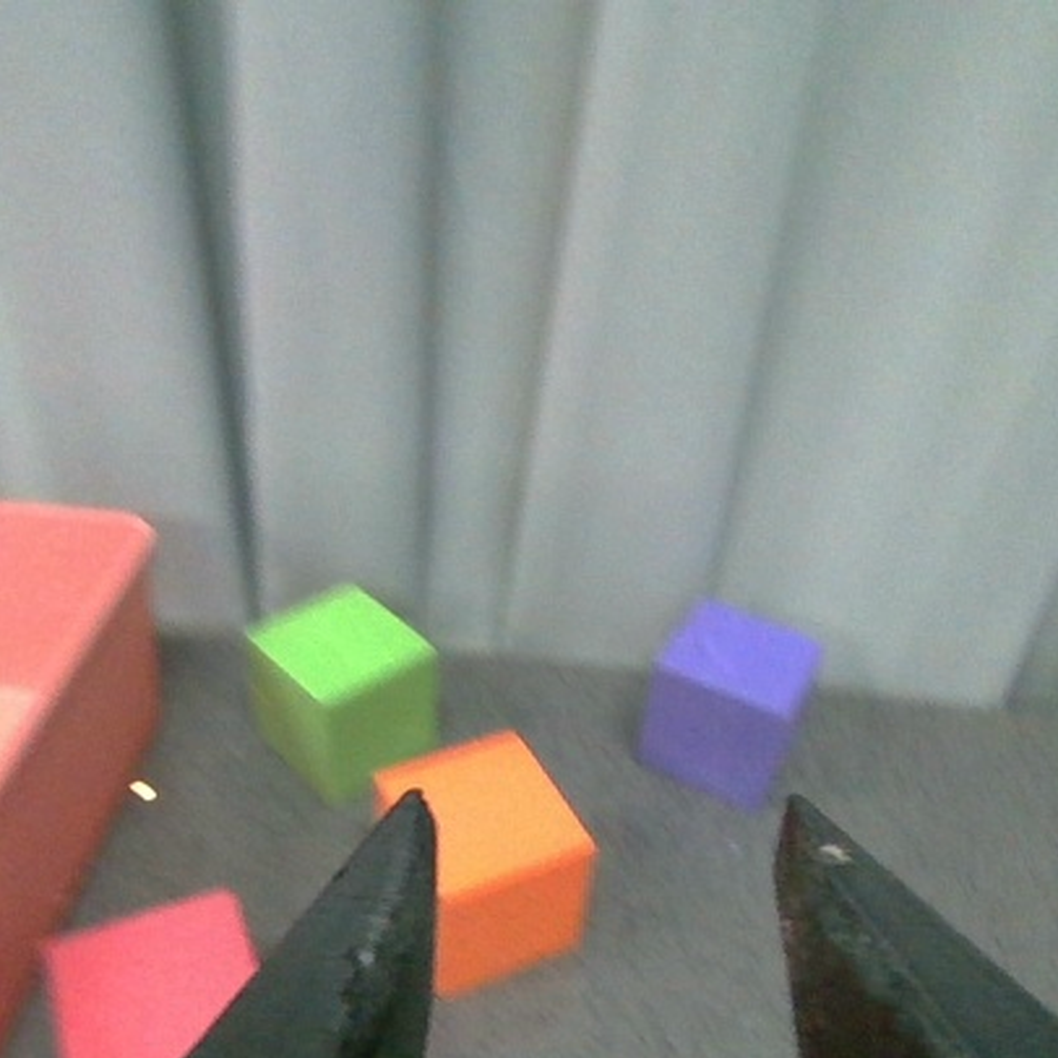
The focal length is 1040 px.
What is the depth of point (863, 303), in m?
0.45
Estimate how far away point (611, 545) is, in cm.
51.6
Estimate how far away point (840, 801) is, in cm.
49.6
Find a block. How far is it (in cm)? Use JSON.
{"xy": [517, 853], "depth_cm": 37.7}
